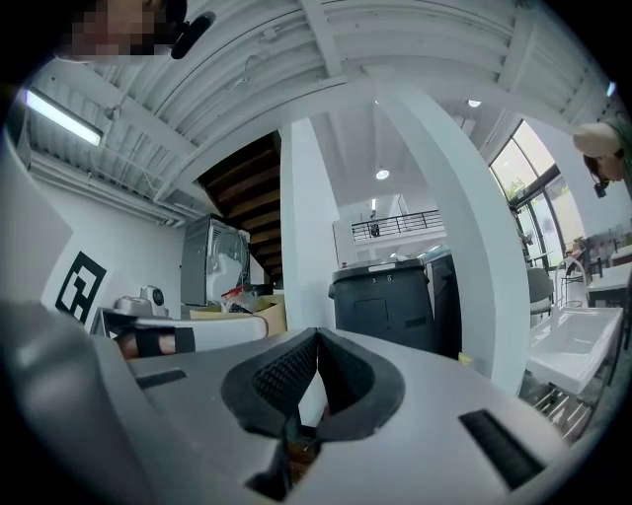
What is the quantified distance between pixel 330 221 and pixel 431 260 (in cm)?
135.7

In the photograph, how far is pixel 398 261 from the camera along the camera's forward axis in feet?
2.125

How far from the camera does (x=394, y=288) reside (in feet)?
2.245

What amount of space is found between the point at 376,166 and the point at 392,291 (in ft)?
17.435

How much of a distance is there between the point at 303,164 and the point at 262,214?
3.606ft

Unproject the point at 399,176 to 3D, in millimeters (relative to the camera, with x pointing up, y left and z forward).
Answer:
(3033, -3136, 4967)

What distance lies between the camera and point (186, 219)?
2032 mm

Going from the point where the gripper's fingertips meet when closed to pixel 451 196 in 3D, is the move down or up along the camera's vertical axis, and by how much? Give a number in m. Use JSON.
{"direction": "up", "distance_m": 0.289}

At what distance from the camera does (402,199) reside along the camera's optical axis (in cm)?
543.2

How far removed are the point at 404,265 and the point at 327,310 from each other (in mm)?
716

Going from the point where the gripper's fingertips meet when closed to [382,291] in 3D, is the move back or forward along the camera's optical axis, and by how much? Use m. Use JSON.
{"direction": "forward", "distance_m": 0.589}

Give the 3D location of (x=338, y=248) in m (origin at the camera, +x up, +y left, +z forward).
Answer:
(0.083, -0.274, 2.051)

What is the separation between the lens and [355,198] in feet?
19.474

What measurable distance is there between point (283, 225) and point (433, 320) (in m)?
0.986

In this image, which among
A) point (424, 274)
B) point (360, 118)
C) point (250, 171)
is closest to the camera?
point (424, 274)

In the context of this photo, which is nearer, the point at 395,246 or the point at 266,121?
the point at 266,121

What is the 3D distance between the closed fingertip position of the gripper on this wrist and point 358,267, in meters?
0.622

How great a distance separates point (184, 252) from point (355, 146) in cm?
489.2

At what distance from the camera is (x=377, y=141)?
3607mm

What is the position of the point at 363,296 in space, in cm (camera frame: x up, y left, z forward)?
(-21.4, -22.8, 71.6)

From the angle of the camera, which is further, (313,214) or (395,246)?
(395,246)

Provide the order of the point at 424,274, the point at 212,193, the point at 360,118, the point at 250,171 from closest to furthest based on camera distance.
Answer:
the point at 424,274 → the point at 250,171 → the point at 212,193 → the point at 360,118

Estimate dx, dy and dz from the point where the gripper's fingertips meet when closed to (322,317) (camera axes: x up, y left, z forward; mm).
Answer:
(-391, -34, 890)

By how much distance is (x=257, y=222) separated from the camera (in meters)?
2.054

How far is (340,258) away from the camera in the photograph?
201.4 centimetres

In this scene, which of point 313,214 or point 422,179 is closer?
point 313,214

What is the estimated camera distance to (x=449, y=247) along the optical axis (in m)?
0.567
